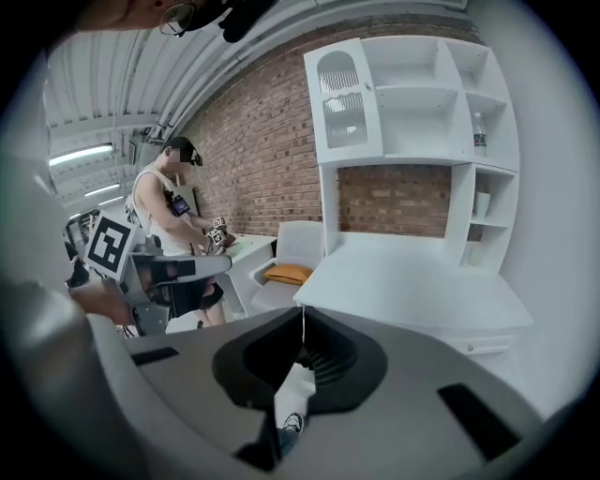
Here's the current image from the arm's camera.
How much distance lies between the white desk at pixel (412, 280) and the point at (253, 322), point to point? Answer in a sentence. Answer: In the real scene, the white desk at pixel (412, 280) and the point at (253, 322) are separated by 65.7 cm, point to point.
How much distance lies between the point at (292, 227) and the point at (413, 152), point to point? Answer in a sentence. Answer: In the real scene, the point at (292, 227) and the point at (413, 152) are separated by 96.7 cm, point to point.
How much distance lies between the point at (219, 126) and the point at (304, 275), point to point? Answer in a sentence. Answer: In the real scene, the point at (219, 126) and the point at (304, 275) are separated by 178.3 cm, point to point.
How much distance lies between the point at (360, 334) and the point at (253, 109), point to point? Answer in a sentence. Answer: In the real scene, the point at (360, 334) and the point at (253, 109) are separated by 156.9 cm, point to point.
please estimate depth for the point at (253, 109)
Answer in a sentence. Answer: Looking through the camera, the point at (253, 109) is about 97.2 cm away.
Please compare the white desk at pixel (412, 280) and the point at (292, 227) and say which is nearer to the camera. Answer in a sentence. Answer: Of the white desk at pixel (412, 280) and the point at (292, 227), the lower depth value goes to the white desk at pixel (412, 280).
